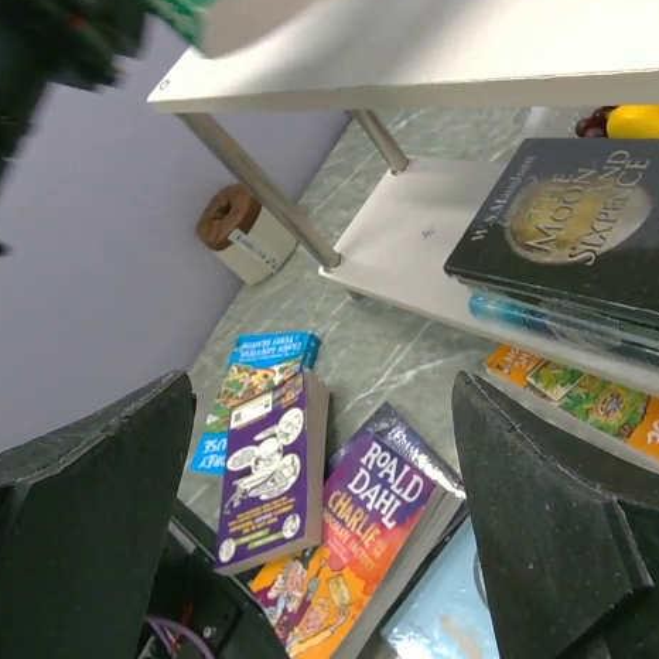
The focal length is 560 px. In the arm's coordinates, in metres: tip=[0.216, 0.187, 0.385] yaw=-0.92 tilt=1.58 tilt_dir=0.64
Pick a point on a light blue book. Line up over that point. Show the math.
Light blue book: pixel (444, 622)
Going straight down, the gripper lands at: (641, 631)
Gap right in the image ≈ -0.148 m
Gap up in the image ≈ 0.021 m
Image right, in the arm's axes = (cos(yaw), sin(yaw)) = (cos(-0.92), sin(-0.92)) = (0.606, -0.796)
Image up, in the arm's axes = (-sin(yaw), cos(yaw)) = (0.796, 0.606)
Move = gap right × image right + gap up × image up = -0.148 × (0.606, -0.796) + 0.021 × (0.796, 0.606) = (-0.073, 0.131) m
New position = tip + move = (0.216, 0.187) + (-0.073, 0.131) = (0.143, 0.318) m
Length of the move = √((-0.073)² + 0.131²) = 0.150 m
Lined up before the move (within 0.02 m)? 0.150 ≥ 0.02, so no
